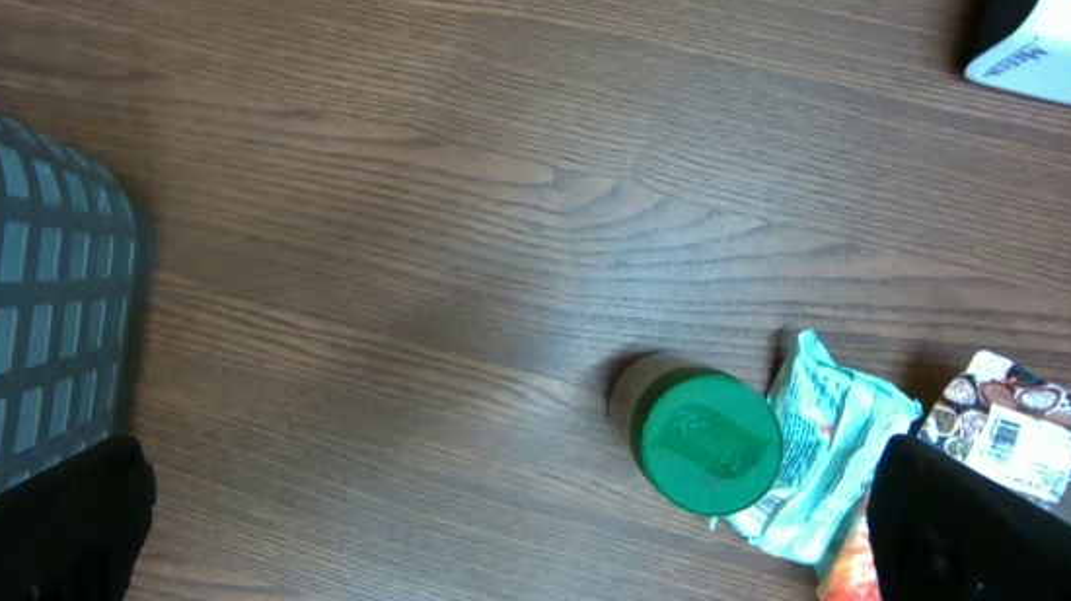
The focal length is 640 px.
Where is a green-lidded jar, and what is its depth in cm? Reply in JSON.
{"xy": [694, 419], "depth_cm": 29.3}
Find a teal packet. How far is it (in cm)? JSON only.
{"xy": [842, 409], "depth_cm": 33.5}
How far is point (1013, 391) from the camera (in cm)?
33.0
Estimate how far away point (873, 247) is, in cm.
37.5
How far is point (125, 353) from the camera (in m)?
0.39
